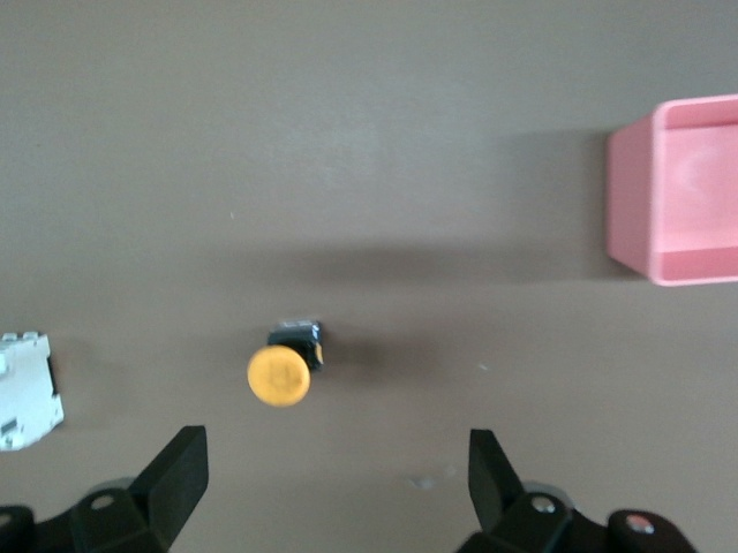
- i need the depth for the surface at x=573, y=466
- 36.9 cm.
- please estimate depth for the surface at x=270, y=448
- 37.2 cm.
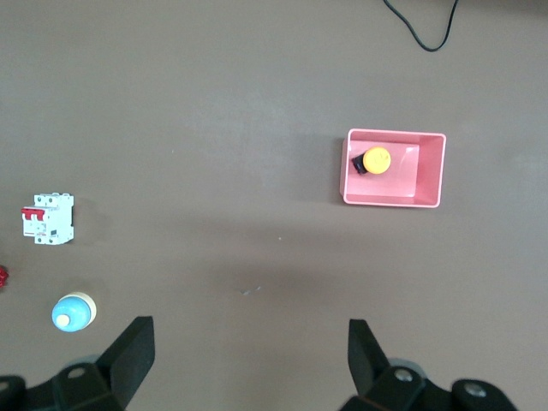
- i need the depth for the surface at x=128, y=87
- 53.4 cm.
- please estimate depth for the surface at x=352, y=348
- 14.0 cm.
